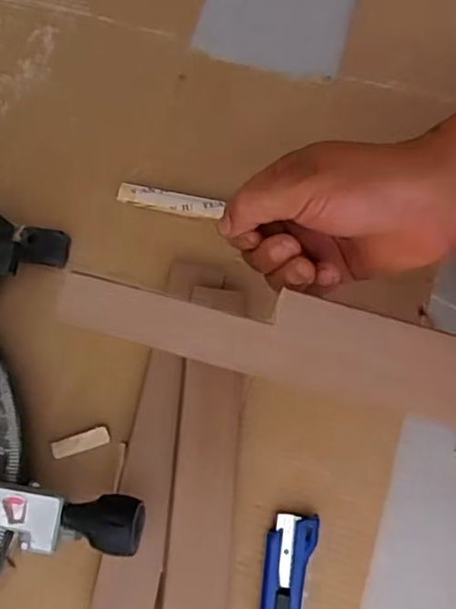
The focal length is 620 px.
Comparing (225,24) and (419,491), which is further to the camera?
(225,24)

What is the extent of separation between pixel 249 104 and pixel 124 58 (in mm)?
134

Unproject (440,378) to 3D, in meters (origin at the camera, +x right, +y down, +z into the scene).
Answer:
(0.110, 0.038, 0.338)

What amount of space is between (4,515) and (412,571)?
0.325 meters

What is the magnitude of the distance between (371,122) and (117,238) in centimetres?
26.4

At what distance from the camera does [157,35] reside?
603 mm

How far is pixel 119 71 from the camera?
594 mm

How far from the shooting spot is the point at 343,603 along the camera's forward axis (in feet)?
1.698

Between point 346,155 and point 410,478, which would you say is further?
point 410,478

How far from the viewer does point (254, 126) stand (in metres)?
0.583

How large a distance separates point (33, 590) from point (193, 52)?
1.640ft

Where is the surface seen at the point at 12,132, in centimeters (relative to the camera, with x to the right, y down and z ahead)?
(-21.0, -16.7, 58.2)

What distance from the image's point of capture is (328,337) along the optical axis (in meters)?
0.329

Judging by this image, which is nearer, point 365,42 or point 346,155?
point 346,155

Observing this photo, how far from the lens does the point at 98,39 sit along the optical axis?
0.600 meters

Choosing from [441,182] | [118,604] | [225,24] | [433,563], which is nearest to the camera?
[441,182]

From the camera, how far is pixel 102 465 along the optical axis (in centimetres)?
52.3

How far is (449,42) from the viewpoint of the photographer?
593 millimetres

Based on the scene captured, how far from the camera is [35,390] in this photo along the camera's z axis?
52.9 cm

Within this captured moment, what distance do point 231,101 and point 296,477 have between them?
13.61 inches

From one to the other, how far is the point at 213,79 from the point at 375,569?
0.455 m

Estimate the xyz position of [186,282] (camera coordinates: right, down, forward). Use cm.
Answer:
(-3.6, -2.0, 54.2)

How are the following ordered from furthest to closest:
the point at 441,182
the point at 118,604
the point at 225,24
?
the point at 225,24, the point at 118,604, the point at 441,182
